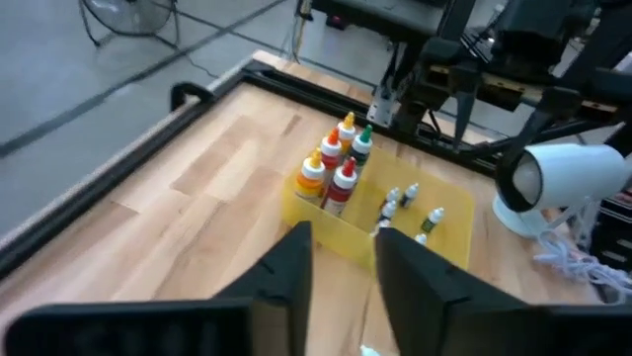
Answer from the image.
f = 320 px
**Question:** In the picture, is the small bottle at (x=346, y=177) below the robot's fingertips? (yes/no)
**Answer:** No.

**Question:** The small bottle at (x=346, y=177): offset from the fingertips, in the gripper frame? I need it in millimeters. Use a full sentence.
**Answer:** Using the gripper's own axes, the move from the fingertips to the small bottle at (x=346, y=177) is 23 millimeters right, 79 millimeters down and 287 millimeters forward.

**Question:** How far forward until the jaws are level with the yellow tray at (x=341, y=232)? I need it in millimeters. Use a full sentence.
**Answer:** Projected onto the approach axis, the distance from the fingertips to the yellow tray at (x=341, y=232) comes to 264 millimeters.

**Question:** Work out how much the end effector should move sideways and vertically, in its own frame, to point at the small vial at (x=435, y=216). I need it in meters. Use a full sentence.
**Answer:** The sideways and vertical offset from the gripper's axis to the small vial at (x=435, y=216) is 0.168 meters right and 0.162 meters down.

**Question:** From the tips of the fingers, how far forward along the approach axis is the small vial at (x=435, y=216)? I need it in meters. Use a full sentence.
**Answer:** In the pointing direction, the distance still to close between the jaws and the small vial at (x=435, y=216) is 0.346 meters.

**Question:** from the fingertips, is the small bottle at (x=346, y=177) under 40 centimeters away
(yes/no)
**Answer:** yes

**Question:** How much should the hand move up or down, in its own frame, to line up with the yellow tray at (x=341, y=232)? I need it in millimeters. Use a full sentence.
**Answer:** The gripper's vertical error to the yellow tray at (x=341, y=232), expressed in its own frame, is 145 millimeters down.

